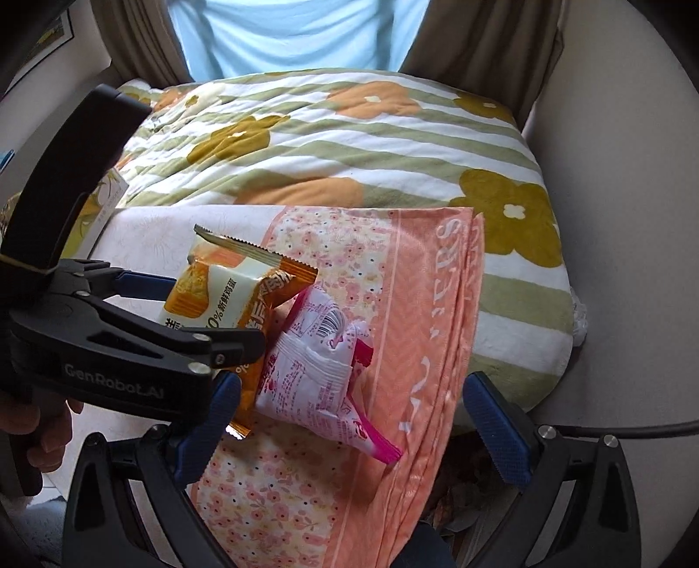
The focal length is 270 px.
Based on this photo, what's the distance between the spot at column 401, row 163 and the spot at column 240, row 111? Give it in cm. About 59 cm.
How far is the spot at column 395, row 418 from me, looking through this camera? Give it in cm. About 15 cm.
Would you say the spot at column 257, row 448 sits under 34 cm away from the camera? Yes.
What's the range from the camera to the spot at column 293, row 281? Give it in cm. About 16 cm.
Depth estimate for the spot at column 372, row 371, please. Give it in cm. About 17 cm.
